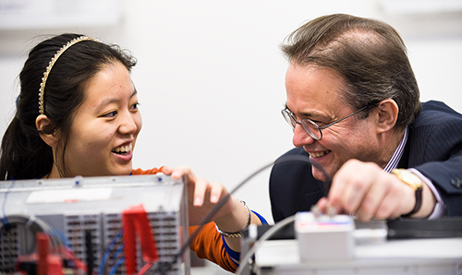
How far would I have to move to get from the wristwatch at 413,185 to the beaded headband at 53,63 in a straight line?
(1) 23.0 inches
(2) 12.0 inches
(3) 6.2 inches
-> 1
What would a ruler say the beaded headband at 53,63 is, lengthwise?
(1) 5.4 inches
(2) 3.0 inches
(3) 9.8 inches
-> 1
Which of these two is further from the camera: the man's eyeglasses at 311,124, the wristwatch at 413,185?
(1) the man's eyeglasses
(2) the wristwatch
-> 1
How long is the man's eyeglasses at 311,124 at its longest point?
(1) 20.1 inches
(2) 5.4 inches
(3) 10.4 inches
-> 2
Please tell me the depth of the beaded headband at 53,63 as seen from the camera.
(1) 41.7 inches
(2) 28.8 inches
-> 1
